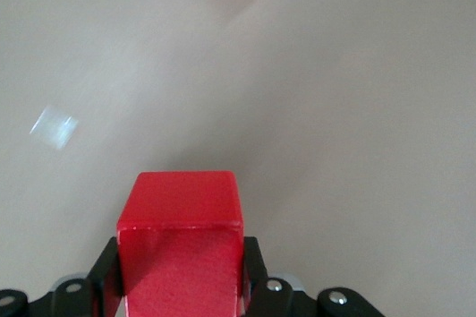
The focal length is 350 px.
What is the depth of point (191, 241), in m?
0.131
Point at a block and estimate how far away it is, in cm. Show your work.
Position in the image: (180, 223)
Edges: (118, 248), (243, 246)
Size in the image = sqrt((243 - 118)^2 + (248 - 246)^2) = 125 px
Physical size: about 4.8 cm
Distance from the camera = focal length * physical size / size in the image = 350 * 4.8 / 125 = 13.4 cm
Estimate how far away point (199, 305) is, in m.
0.137
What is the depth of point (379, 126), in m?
0.343
